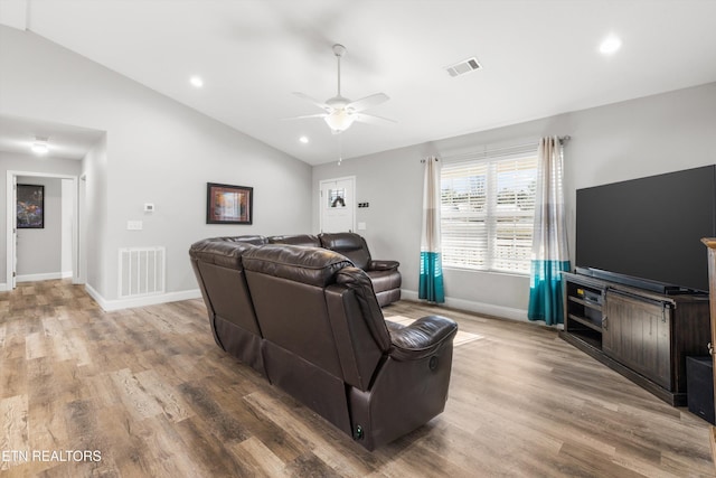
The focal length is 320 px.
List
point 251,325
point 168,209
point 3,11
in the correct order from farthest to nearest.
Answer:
1. point 168,209
2. point 3,11
3. point 251,325

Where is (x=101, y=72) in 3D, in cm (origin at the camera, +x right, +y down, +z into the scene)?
(-354, -230, 439)

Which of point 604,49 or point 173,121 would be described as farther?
point 173,121

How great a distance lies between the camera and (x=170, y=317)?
420 centimetres

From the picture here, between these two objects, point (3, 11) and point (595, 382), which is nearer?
point (595, 382)

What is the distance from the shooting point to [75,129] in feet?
14.4

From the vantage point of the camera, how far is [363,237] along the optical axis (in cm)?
579

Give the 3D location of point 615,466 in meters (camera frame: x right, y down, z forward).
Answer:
(1.29, 1.13, 1.59)

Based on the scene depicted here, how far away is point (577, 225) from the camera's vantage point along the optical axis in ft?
11.3

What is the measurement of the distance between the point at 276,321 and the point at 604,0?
3214mm

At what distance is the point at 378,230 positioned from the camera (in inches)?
230

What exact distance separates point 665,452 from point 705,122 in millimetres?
3009

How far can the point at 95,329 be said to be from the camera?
367 centimetres

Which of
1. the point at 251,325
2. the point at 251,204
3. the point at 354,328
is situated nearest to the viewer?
the point at 354,328

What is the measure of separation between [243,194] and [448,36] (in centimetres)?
433

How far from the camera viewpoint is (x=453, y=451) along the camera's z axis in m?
1.69

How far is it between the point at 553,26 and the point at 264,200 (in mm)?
5121

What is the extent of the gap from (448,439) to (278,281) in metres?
1.31

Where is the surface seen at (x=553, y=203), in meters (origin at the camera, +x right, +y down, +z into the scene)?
(2.30, -0.42, 3.74)

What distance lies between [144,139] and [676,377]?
6.47 m

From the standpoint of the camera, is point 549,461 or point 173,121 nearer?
point 549,461

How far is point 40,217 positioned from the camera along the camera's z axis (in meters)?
6.70

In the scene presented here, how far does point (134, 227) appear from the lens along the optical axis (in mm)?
4723
